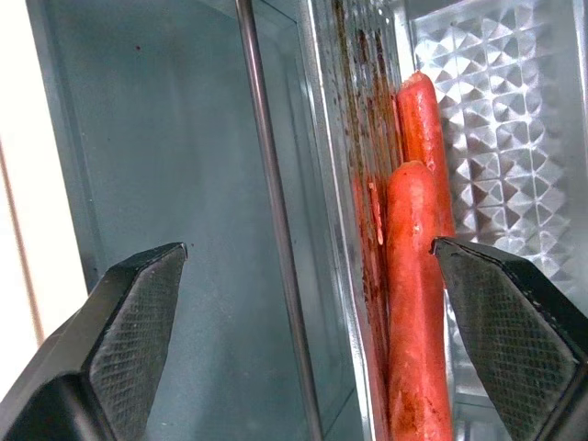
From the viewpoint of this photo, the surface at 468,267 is 8.4 cm away.
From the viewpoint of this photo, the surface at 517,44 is 18.8 cm away.
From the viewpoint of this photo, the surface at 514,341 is 6.7 cm away.
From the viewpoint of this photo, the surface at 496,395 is 7.4 cm away.
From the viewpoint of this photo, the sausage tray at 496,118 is 19.8 cm away.
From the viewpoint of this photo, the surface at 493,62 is 19.6 cm away.
